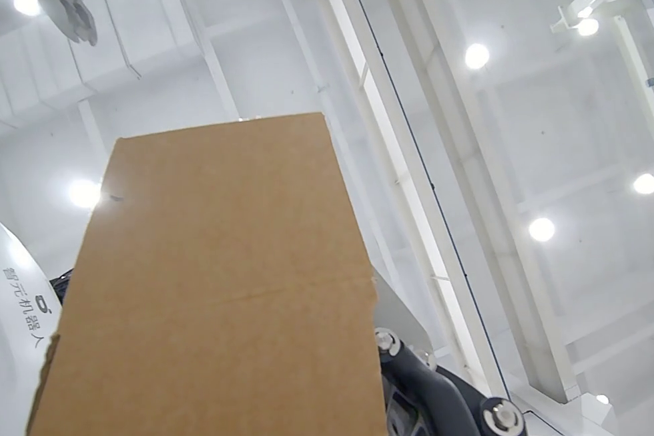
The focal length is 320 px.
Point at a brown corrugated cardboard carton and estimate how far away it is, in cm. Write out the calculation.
Position in the image: (215, 346)
Opposite edges: (43, 371), (375, 346)
Size in the image = √((375 − 43)² + (371 − 346)²) = 333 px
Actual size ≈ 6.9 cm
Distance from the camera = focal length × actual size / size in the image = 320 × 6.9 / 333 = 6.6 cm
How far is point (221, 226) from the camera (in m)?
0.084
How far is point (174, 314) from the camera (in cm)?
7.1
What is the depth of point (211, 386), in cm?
6.3
